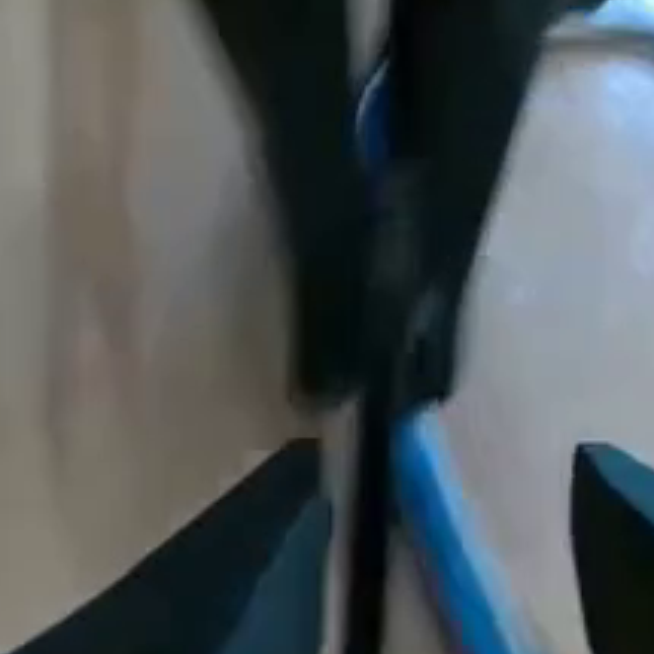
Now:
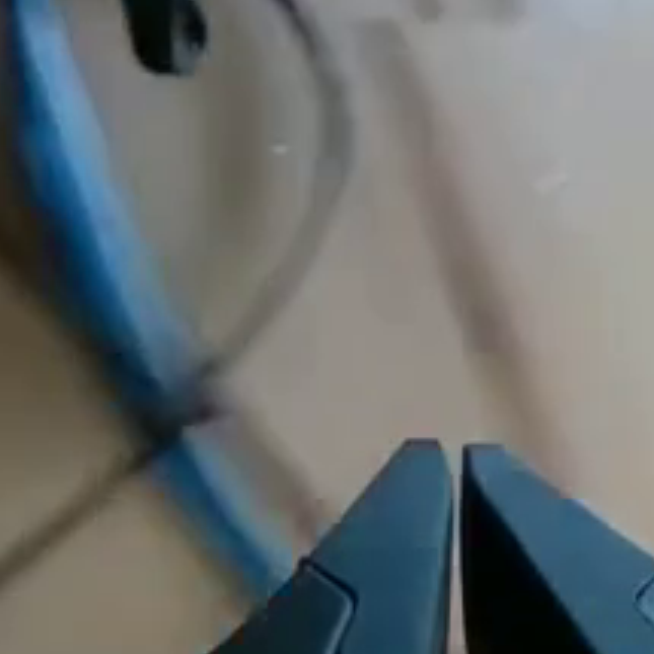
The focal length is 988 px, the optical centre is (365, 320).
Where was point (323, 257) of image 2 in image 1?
out of view
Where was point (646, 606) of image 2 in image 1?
on the gripper
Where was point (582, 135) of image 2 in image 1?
out of view
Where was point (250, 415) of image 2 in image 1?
out of view
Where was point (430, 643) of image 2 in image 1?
on the gripper
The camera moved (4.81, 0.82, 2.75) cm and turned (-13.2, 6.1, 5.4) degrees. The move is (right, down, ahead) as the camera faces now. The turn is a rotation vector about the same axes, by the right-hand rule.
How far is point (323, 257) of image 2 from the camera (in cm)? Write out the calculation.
Same point in image 1: out of view, so can't triangulate
Estimated depth ≈ 16.2 cm
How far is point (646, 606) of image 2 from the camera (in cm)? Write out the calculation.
Same point in image 1: it moves with the camera, so can't triangulate
Estimated depth ≈ 6.8 cm
